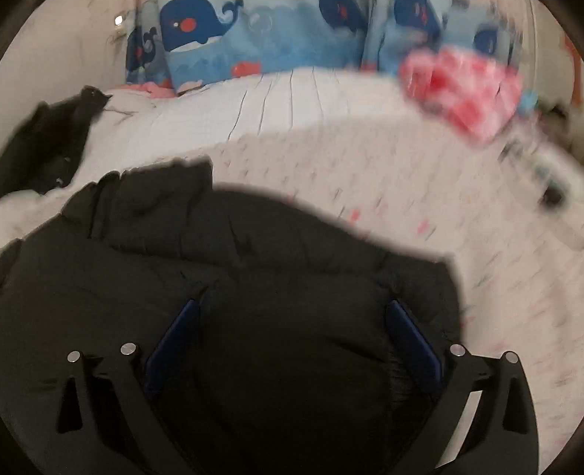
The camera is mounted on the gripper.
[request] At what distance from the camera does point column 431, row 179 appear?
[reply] 221 millimetres
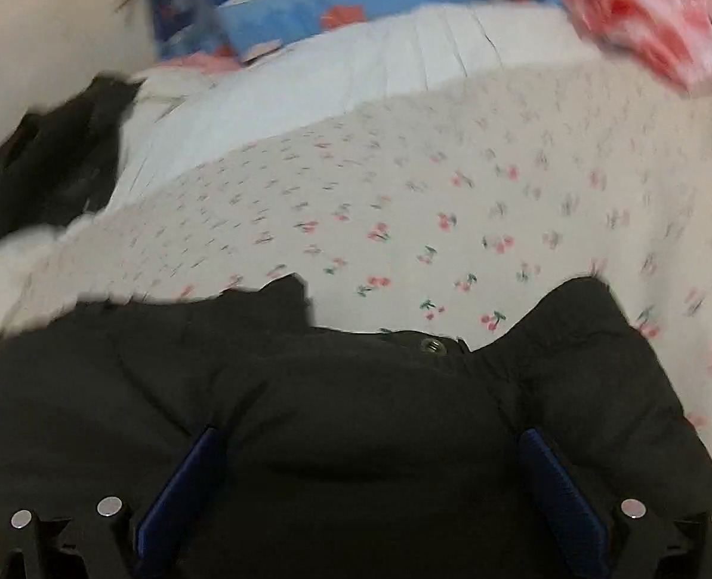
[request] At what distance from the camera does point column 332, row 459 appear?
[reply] 106 millimetres
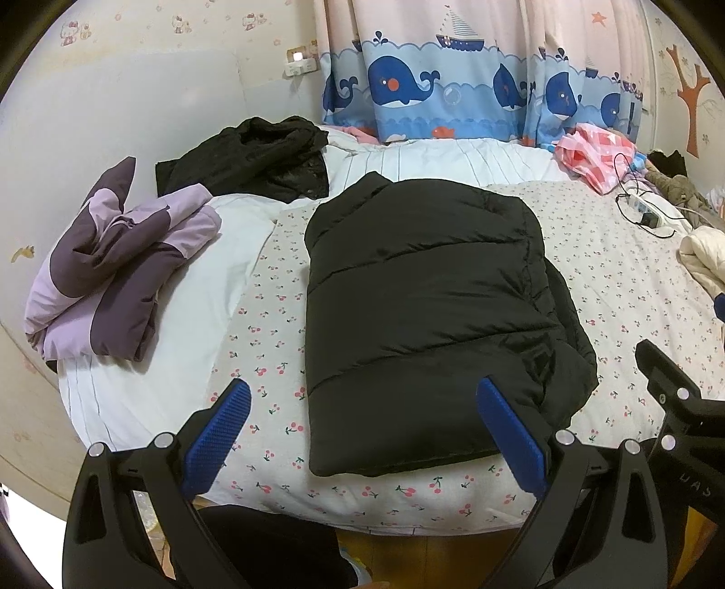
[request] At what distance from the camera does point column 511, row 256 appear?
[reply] 234 millimetres
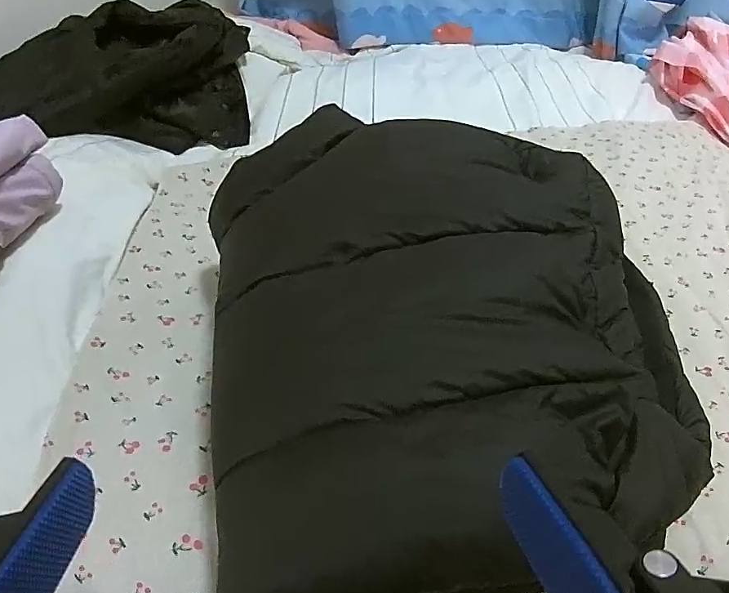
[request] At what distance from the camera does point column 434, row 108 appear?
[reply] 859 millimetres
